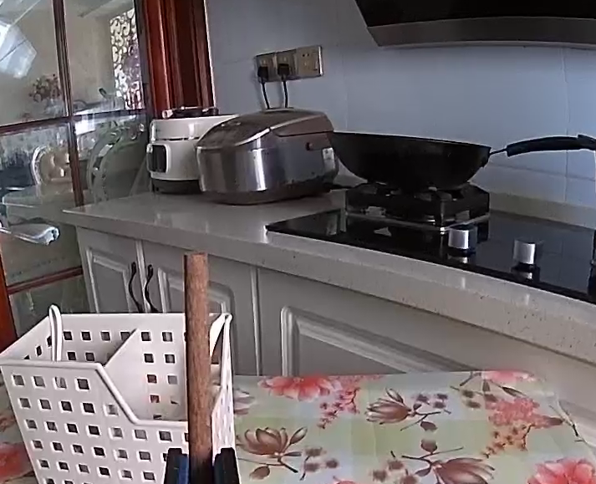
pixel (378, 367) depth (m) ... 0.7
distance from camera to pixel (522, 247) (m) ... 0.6
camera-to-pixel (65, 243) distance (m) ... 1.6
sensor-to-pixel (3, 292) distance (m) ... 1.4
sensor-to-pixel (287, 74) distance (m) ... 1.5
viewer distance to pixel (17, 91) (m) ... 1.4
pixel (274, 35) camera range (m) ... 1.5
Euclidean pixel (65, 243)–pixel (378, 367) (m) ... 1.2
